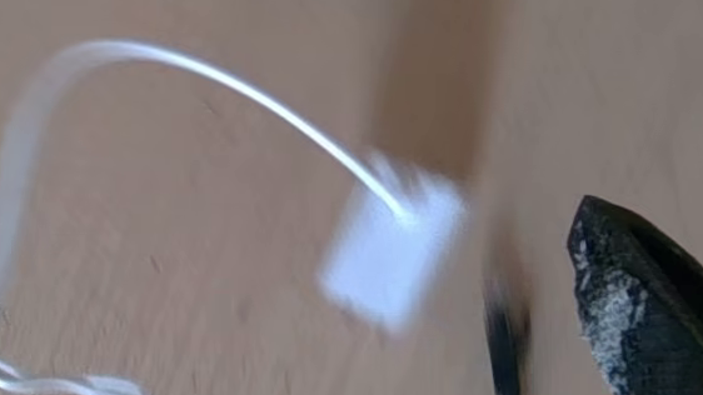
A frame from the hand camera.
Question: depth from camera for the adapter at (x=393, y=254)
I need it in m. Answer in JSON.
Answer: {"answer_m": 0.301}

Question: Check whether the distance from the camera to the spot at (x=244, y=264) is below 0.2 m. Answer in JSON.
Answer: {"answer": false}

Question: Give the depth of the spot at (x=242, y=69) relative to the camera. I need it in m. Answer in JSON.
Answer: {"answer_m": 0.315}

Question: From the camera, how far is the spot at (x=607, y=129), in m? Answer in JSON.
Answer: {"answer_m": 0.288}

Question: Can you estimate how far the adapter at (x=393, y=254) is from the spot at (x=242, y=69), in m? Answer in JSON.
Answer: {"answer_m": 0.091}

Question: How far is the spot at (x=339, y=18) from me, looking through this camera, in m? Answer in JSON.
Answer: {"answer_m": 0.308}

